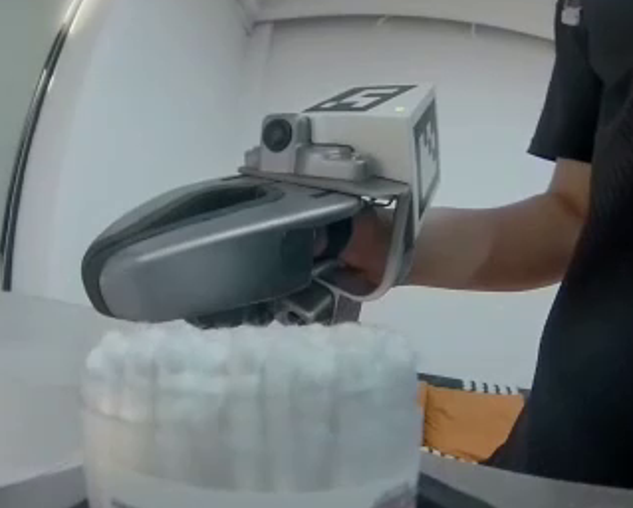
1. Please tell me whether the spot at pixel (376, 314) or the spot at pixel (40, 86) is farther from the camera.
The spot at pixel (376, 314).
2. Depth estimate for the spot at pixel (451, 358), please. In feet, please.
4.8 feet.
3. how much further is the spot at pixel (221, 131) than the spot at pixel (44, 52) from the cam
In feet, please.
2.8 feet.
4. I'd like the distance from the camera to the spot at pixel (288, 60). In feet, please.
6.0 feet.
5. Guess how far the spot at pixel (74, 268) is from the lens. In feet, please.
2.6 feet.
